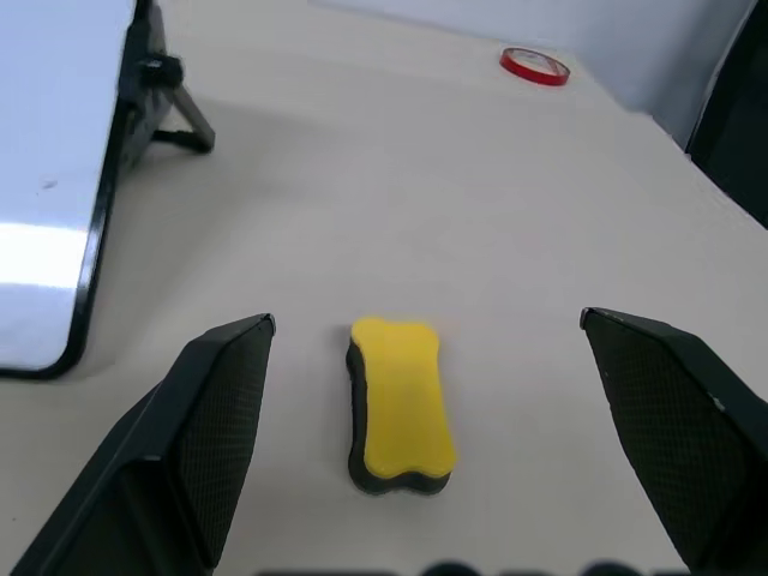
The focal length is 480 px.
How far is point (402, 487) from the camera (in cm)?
17.2
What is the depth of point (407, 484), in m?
0.17
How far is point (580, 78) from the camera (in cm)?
57.9
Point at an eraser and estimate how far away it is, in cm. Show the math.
Pixel: (402, 405)
Endpoints: (398, 322), (402, 489)
Apparent span = √((402 − 398)² + (489 − 322)²) = 167 px
True span ≈ 6.9 cm
Distance from the camera = focal length × true span / apparent span = 480 × 6.9 / 167 = 19.8 cm
